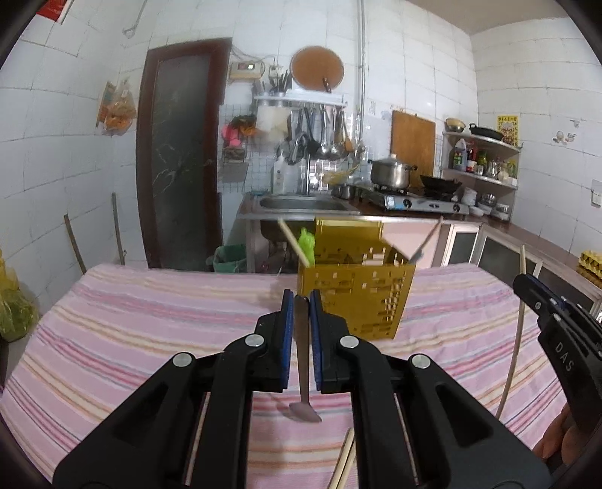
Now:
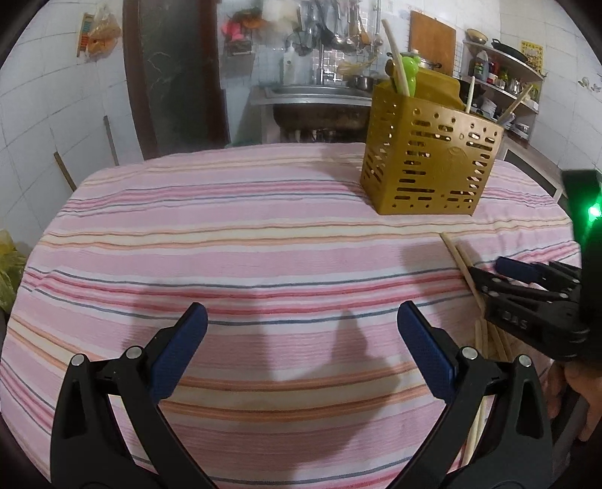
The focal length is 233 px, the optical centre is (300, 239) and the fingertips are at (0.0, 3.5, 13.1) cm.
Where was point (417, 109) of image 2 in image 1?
[318, 272]
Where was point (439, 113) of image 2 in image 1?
[339, 272]
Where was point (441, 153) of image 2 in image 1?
[344, 302]
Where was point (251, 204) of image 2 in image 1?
[208, 330]
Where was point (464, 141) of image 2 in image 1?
[368, 288]
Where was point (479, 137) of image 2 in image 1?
[384, 281]
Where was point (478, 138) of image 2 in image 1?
[384, 282]
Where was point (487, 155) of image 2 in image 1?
[396, 292]
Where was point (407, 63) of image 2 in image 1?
[302, 240]
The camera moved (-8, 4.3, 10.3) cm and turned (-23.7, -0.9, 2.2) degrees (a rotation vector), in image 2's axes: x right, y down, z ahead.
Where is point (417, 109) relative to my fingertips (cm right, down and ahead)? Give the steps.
In image 1: (318, 272)
Lens distortion: too large to triangulate
Depth ≈ 16.3 cm
Right of the camera ≈ 10.3 cm
Down from the camera ≈ -11.5 cm
From the fingertips = (right, down, depth) - fingertips = (10.3, -11.5, 16.3) - (0.0, 3.5, 13.1) = (10.3, -15.0, 3.2) cm
Between the fingers? no
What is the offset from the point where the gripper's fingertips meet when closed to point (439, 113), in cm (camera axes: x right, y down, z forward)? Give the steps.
In image 1: (339, 272)
Lens distortion: too large to triangulate
Depth ≈ 16.3 cm
Right of the camera ≈ 12.9 cm
Down from the camera ≈ -11.7 cm
From the fingertips = (right, down, depth) - fingertips = (12.9, -11.7, 16.3) - (0.0, 3.5, 13.1) = (12.9, -15.2, 3.2) cm
Between the fingers? no
